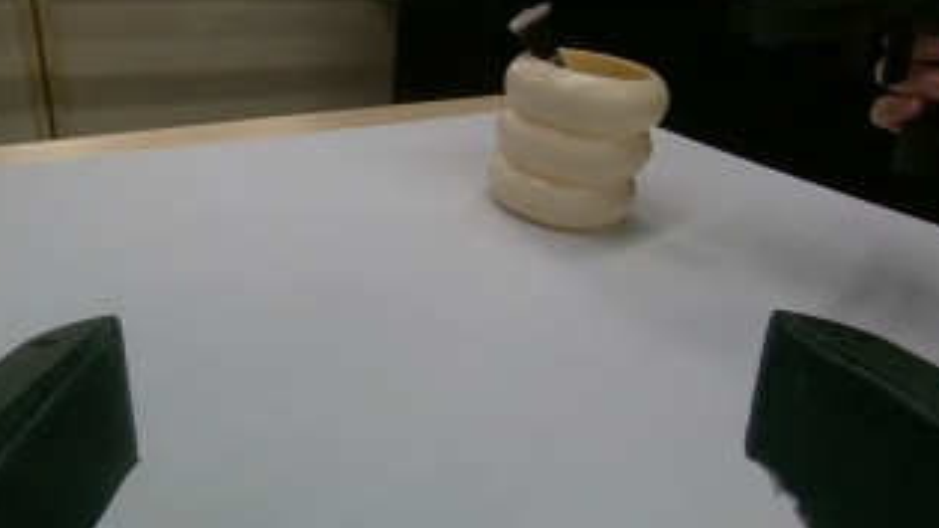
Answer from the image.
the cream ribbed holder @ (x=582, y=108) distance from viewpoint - 38.0 centimetres.
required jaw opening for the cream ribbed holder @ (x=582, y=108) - 9.5 centimetres.
